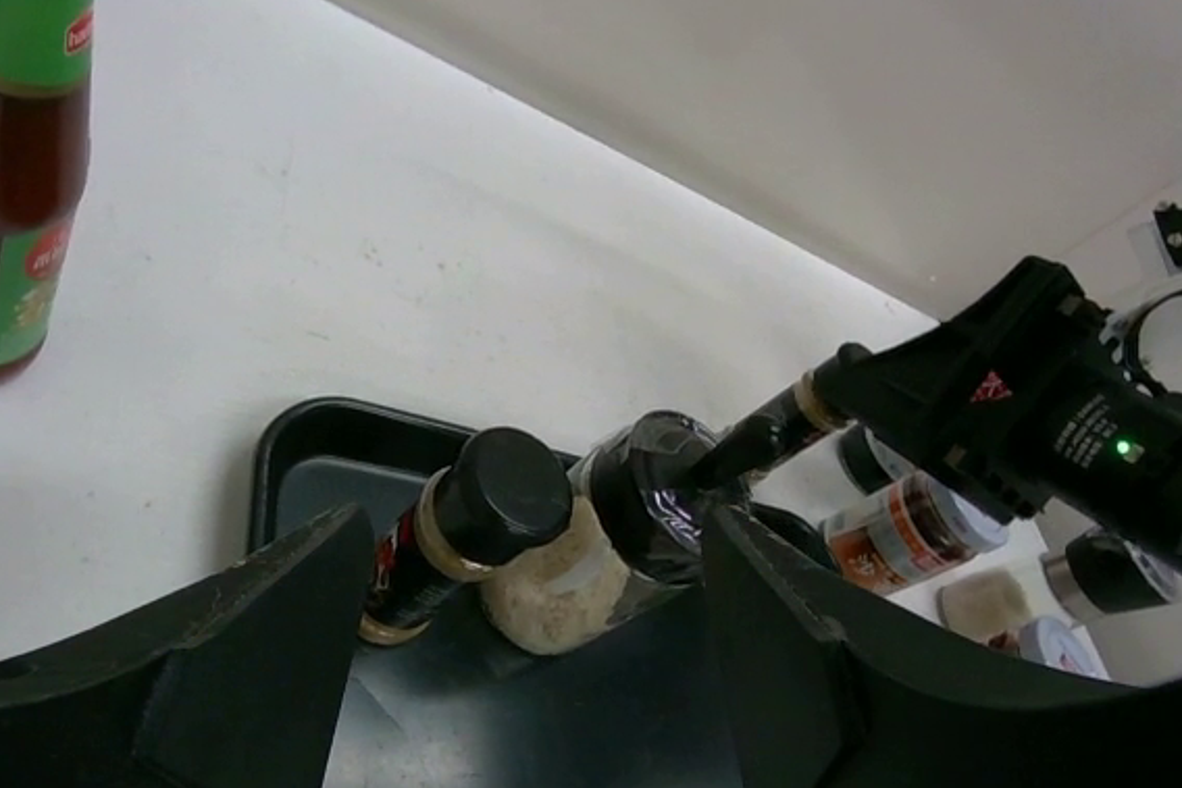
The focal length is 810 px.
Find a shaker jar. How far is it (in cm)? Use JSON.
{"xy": [627, 552], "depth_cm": 28.7}
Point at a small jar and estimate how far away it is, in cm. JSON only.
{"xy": [914, 531], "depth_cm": 47.3}
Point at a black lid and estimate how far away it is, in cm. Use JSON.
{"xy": [502, 504], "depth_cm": 24.3}
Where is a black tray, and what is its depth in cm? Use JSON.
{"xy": [506, 784], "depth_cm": 31.3}
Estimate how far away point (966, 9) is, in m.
0.606
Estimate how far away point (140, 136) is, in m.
0.369
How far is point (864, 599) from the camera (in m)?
0.096
